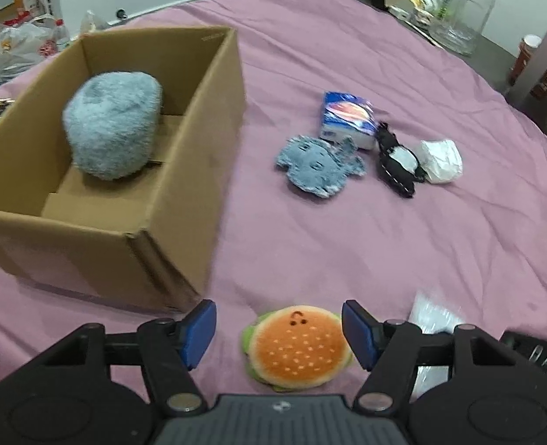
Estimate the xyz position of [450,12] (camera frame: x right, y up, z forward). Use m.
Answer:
(0.379, 0.457, 0.516)

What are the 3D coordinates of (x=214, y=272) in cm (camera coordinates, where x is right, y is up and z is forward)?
(-3.9, -3.3, 20.8)

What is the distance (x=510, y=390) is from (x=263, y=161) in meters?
0.241

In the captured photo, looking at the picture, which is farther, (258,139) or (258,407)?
(258,139)

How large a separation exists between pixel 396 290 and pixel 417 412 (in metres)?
0.170

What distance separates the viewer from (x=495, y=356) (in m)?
0.072

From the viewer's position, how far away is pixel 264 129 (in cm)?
28.8

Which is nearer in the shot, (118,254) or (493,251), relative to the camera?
(118,254)

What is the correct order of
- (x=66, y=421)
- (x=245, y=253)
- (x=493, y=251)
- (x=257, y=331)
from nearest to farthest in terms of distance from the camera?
(x=66, y=421)
(x=257, y=331)
(x=245, y=253)
(x=493, y=251)

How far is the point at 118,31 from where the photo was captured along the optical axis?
223 millimetres

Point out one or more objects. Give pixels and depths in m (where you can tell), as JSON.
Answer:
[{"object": "blue tissue pack", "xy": [347, 118], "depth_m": 0.278}, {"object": "cardboard box", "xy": [179, 208], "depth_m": 0.147}, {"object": "fluffy grey-blue plush", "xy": [114, 124], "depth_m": 0.200}, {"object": "large clear jar", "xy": [466, 10]}, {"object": "burger plush", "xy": [299, 346], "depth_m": 0.165}, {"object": "flat blue plush", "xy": [319, 164], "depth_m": 0.250}]

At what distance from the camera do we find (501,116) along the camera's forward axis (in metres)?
0.364

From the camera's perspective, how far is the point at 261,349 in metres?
0.169

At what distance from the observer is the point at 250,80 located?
32.1cm

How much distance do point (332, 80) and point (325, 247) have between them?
0.222 m

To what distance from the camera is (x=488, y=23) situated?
0.682 meters

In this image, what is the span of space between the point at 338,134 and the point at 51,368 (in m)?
0.267

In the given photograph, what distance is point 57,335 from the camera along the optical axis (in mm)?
172
